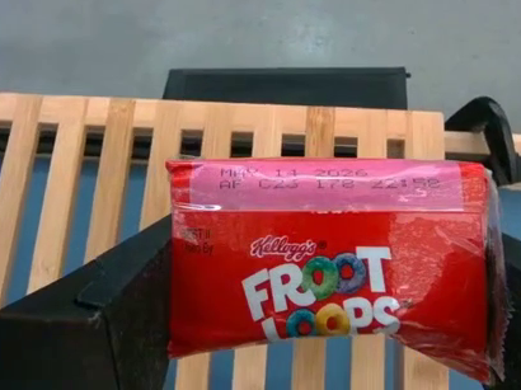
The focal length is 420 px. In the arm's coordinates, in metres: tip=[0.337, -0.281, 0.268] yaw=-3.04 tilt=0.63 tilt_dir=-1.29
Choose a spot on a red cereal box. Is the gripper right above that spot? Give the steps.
Red cereal box: pixel (333, 266)
Going straight down, the gripper lands at: (323, 228)
Error right in the image ≈ 0.003 m
Error up in the image ≈ -0.010 m
Image right, in the arm's axes = (cos(yaw), sin(yaw)) = (cos(-3.04), sin(-3.04)) = (-0.995, -0.101)
Image up, in the arm's axes = (-sin(yaw), cos(yaw)) = (0.101, -0.995)
Move = error right * image right + error up * image up = 0.003 * (-0.995, -0.101) + (-0.010) * (0.101, -0.995) = (-0.004, 0.010) m
New position = tip + move = (0.337, -0.281) + (-0.004, 0.010) = (0.333, -0.271) m
Distance to move = sqrt((-0.004)^2 + 0.010^2) = 0.011 m
Lined up (within 0.02 m)? 0.011 < 0.02, so yes
